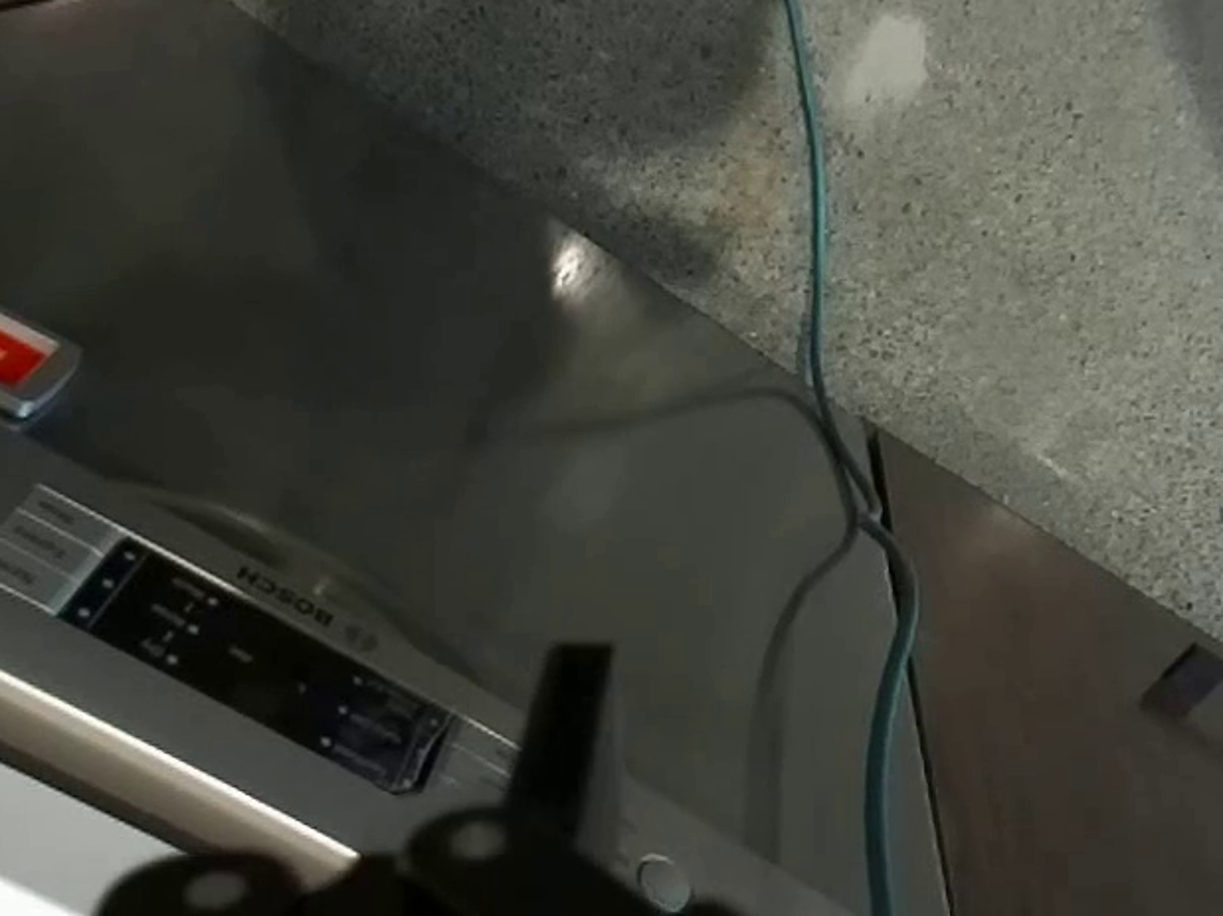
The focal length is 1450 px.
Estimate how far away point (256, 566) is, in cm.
48.6
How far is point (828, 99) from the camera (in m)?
1.103
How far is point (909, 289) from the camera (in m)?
1.167
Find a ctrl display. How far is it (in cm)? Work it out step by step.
Position in the image: (153, 610)
Opposite edges: (89, 574), (432, 759)
Apparent size = √((432 − 89)² + (759 − 574)²) = 390 px
Real size ≈ 11.9 cm
Distance = focal length × real size ÷ apparent size = 1450 × 11.9 ÷ 390 = 44.2 cm
